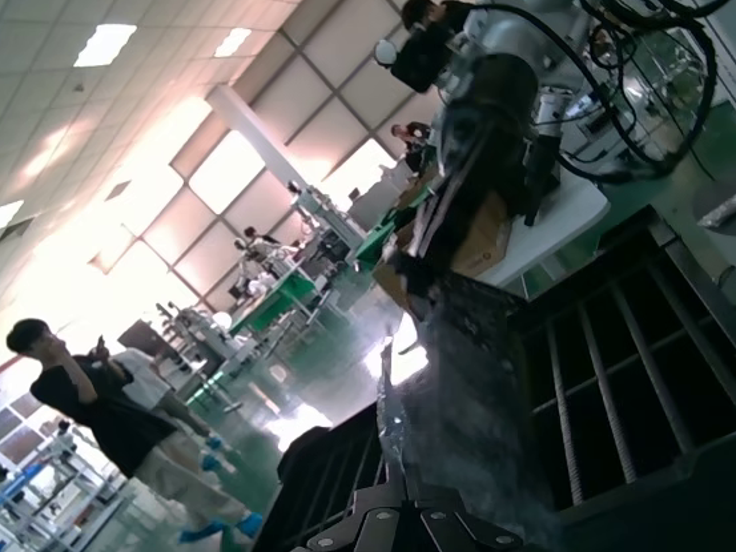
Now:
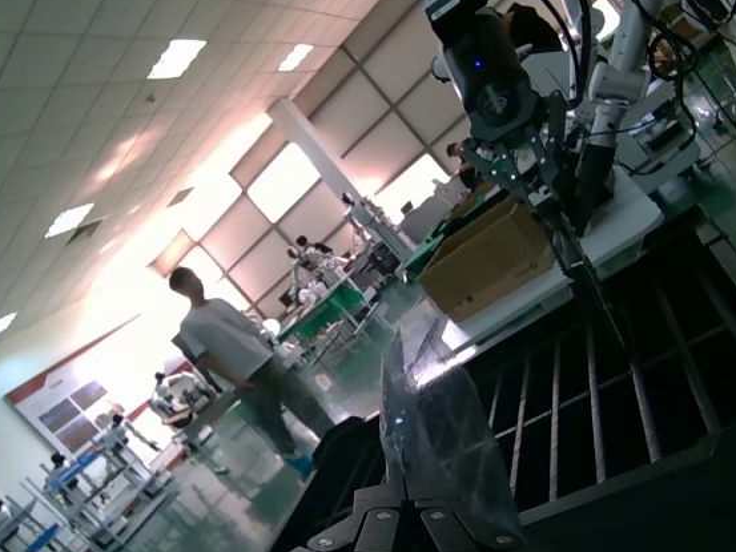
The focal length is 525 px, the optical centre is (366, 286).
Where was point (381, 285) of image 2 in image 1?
[332, 273]
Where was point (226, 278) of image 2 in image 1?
[172, 273]
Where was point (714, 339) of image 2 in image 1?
[675, 344]
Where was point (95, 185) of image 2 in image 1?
[23, 181]
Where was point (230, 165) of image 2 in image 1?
[170, 156]
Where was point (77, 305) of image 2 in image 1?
[12, 309]
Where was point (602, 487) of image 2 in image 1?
[583, 508]
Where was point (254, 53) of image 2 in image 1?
[189, 39]
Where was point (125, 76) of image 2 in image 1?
[49, 64]
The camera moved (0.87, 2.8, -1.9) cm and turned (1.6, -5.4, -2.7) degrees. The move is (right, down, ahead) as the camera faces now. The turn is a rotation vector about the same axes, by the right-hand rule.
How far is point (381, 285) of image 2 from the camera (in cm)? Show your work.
In image 1: (332, 273)
Lens distortion: small
Without the rotation = (332, 273) rotated by (-1.6, 5.4, 2.7) degrees = (382, 287)
Parallax in y = 287 - 285 = 2 px, too small to triangulate
Estimated depth ≈ 739.8 cm
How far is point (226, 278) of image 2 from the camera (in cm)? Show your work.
In image 1: (172, 273)
Lens distortion: small
Without the rotation = (172, 273) rotated by (-1.6, 5.4, 2.7) degrees = (227, 280)
Parallax in y = 280 - 278 = 2 px, too small to triangulate
Estimated depth ≈ 816.6 cm
